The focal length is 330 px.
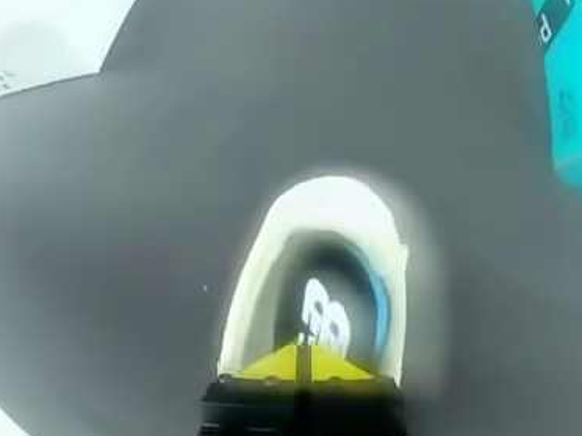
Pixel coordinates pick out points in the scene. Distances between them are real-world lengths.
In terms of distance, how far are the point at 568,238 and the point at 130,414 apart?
0.379 m

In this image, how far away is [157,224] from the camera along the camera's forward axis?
0.236m

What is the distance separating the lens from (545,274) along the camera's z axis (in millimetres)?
189

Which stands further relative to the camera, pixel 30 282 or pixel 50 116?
pixel 50 116

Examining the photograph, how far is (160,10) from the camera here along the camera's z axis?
11.07 inches

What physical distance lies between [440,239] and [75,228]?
0.293 metres

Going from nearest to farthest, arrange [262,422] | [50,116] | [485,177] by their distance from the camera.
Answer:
[262,422] → [485,177] → [50,116]

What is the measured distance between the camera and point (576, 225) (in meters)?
0.191

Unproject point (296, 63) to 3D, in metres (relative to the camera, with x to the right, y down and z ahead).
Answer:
(0.003, -0.124, 0.245)

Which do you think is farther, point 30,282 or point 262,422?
point 30,282

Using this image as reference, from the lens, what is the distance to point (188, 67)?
25.9 cm

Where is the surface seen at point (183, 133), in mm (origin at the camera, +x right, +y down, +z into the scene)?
(-85, -67, 246)

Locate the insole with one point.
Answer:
(323, 305)

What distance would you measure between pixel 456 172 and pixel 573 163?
0.325 feet

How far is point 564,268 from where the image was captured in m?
0.187

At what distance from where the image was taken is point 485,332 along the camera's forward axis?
7.48 inches

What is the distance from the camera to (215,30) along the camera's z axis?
26.3 centimetres

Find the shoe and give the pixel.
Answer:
(316, 222)

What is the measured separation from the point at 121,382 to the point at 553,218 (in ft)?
1.196
